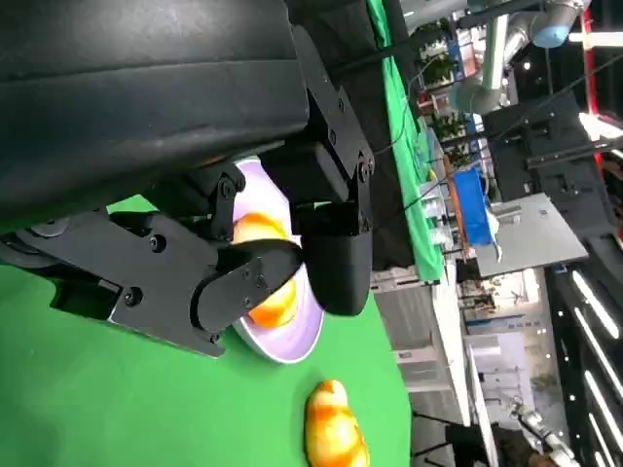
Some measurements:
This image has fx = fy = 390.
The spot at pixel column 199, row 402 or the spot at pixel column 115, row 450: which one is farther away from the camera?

spot at pixel column 199, row 402

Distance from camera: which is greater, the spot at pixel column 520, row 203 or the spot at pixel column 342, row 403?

spot at pixel column 520, row 203

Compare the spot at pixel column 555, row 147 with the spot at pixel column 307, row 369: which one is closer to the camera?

spot at pixel column 307, row 369

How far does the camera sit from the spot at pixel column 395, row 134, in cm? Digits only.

107.9

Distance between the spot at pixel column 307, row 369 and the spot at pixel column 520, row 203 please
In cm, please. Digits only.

156.6

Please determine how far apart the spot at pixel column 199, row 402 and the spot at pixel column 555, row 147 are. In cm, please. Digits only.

245.2

